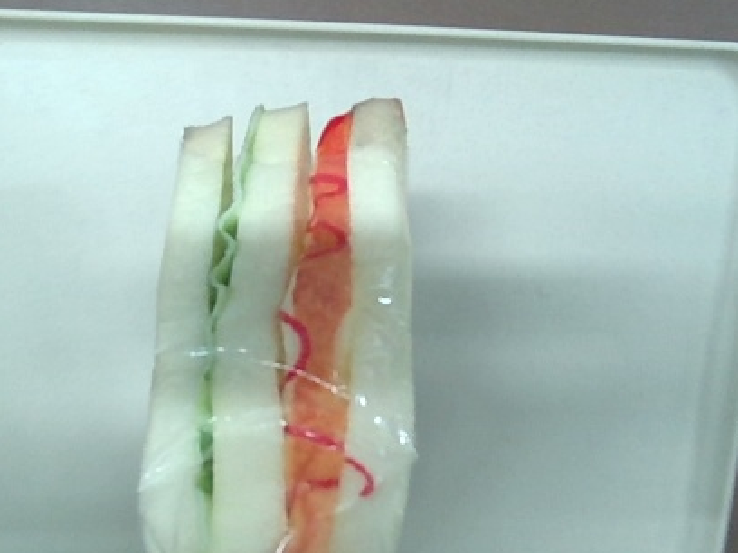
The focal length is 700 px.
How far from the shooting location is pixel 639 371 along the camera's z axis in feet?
1.069

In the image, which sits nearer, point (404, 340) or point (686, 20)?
point (404, 340)

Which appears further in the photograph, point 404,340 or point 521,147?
point 521,147

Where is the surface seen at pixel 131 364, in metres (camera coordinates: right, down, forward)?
(-0.101, 0.037, 0.290)

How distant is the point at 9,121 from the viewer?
0.269 meters

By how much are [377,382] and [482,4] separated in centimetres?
21.4

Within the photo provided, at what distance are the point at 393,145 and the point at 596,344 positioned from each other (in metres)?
0.198

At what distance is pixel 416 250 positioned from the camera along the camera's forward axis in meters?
0.301

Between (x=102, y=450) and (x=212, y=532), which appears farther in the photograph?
(x=102, y=450)

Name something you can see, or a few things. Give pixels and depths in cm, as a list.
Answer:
- sandwich [286,412]: 12.0 cm
- tray [603,326]: 31.9 cm

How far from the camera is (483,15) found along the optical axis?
0.290 m

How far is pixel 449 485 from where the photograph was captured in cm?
32.1

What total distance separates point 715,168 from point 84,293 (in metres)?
0.275

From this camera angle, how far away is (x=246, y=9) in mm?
276

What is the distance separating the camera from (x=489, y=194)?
0.302m

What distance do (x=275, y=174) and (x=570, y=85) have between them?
0.618 feet

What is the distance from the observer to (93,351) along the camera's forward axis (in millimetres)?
287

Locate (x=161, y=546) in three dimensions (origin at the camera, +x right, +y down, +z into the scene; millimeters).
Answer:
(-34, 44, 111)
